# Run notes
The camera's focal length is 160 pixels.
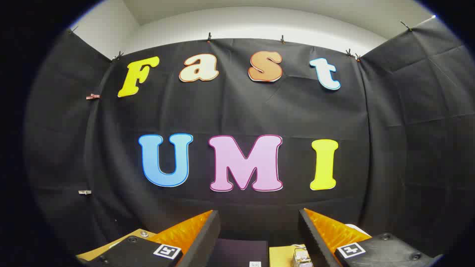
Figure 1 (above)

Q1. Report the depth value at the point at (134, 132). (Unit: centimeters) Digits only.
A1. 82.6

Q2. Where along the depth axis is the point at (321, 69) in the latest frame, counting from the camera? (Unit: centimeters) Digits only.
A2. 85.3

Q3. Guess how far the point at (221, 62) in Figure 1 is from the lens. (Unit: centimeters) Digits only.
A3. 87.6

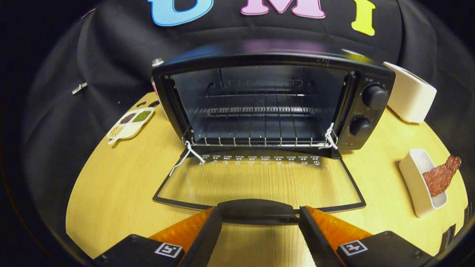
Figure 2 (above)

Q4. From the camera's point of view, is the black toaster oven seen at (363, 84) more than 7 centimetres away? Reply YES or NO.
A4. YES

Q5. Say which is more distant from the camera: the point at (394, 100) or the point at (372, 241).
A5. point at (394, 100)

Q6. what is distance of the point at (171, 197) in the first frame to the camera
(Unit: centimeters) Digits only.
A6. 74.8

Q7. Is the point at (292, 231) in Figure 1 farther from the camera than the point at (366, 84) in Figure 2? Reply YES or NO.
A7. YES

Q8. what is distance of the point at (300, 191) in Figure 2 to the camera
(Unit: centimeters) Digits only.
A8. 21.3

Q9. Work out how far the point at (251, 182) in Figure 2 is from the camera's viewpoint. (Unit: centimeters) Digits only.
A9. 23.9

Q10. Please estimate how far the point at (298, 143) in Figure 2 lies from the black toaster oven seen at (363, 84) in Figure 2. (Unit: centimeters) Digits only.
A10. 14.7

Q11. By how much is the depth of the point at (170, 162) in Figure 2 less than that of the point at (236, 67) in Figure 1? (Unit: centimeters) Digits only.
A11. 57.5

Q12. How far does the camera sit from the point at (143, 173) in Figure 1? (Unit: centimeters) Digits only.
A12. 77.9

